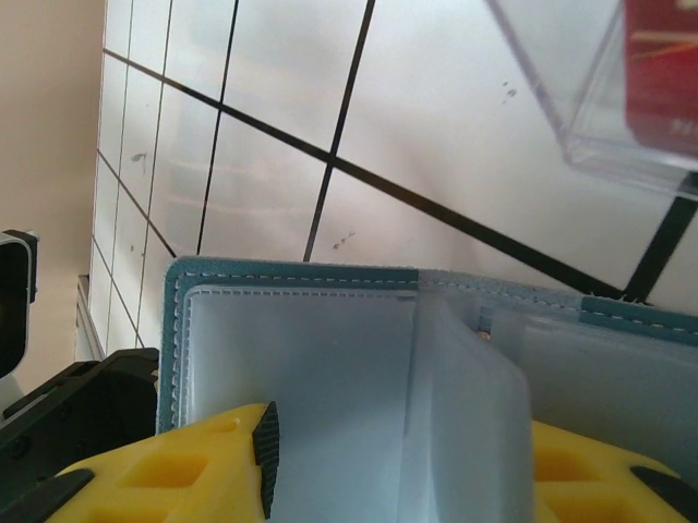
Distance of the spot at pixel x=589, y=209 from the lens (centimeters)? Roughly 8.5 centimeters
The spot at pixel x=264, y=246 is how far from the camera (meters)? Roughly 0.186 meters
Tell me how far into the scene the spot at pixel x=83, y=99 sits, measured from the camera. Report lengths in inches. Roughly 19.1 inches
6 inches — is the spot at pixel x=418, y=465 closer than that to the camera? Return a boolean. True
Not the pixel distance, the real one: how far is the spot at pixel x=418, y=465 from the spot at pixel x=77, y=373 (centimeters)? Roughly 13.5 centimeters
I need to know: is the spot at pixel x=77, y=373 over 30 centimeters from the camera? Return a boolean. False
